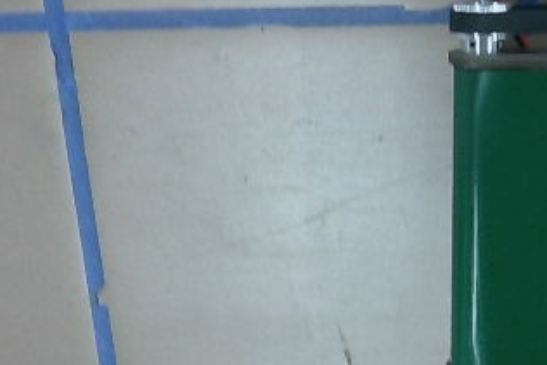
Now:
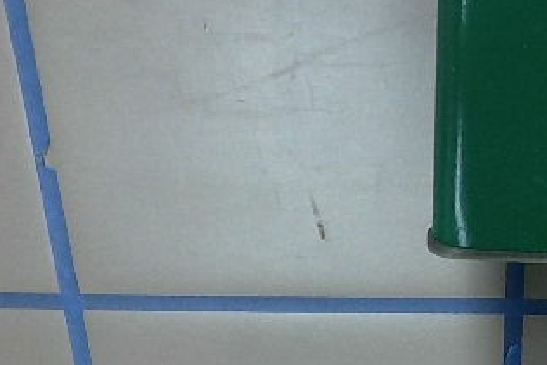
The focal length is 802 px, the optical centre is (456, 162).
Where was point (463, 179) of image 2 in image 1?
[478, 321]
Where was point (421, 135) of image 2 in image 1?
[438, 271]
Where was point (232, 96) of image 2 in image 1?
[269, 239]
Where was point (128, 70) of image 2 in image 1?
[177, 218]
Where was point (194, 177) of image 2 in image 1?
[233, 311]
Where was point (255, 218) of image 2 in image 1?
[288, 347]
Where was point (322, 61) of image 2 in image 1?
[350, 207]
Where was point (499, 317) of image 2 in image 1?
out of view
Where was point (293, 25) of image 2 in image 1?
[324, 177]
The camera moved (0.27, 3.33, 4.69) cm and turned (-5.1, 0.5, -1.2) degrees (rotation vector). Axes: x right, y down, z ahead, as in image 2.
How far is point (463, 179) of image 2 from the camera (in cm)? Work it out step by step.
Same point in image 1: (478, 321)
Lens distortion: small
With the camera's turn undone = (478, 321) rotated by (5.1, -0.5, 1.2) degrees = (468, 248)
Disparity in y = 248 - 179 = 69 px
Pixels from centre = 248 - 162 = 86 px
Depth = (focal length · move down - pixels from centre · move ahead) / disparity = (802 · 3.33 - 86 · 4.69) / 69 = (2670.66 - 403.34) / 69 = 2267.32 / 69 = 32.9 cm
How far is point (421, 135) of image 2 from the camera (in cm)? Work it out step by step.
Same point in image 1: (438, 271)
Lens distortion: small
With the camera's turn undone = (438, 271) rotated by (5.1, -0.5, 1.2) degrees = (430, 199)
Disparity in y = 199 - 135 = 64 px
Pixels from centre = 199 - 162 = 37 px
Depth = (focal length · move down - pixels from centre · move ahead) / disparity = (802 · 3.33 - 37 · 4.69) / 64 = (2670.66 - 173.53) / 64 = 2497.13 / 64 = 39.0 cm
